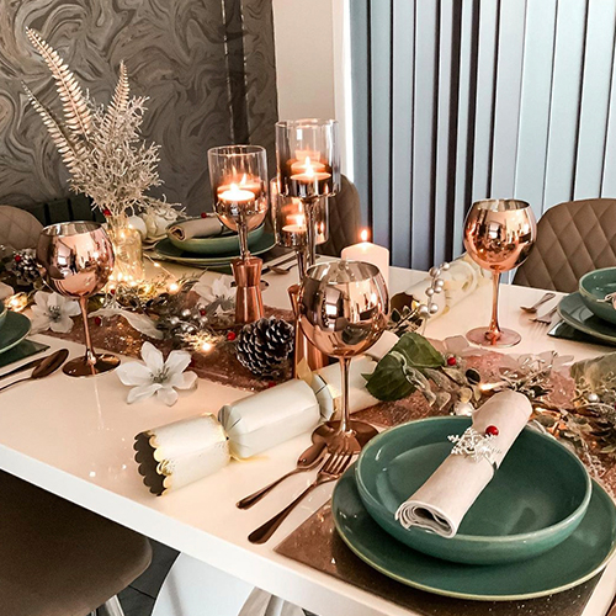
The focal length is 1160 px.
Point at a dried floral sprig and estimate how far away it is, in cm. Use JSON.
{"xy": [100, 139], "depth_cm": 171.6}
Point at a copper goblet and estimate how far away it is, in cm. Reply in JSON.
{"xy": [343, 330], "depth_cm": 121.1}
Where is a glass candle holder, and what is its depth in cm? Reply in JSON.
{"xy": [308, 166], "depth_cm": 155.2}
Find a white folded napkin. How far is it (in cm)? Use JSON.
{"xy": [465, 470], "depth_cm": 110.0}
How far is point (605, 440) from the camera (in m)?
1.28
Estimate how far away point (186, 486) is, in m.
1.24
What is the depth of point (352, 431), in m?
1.31
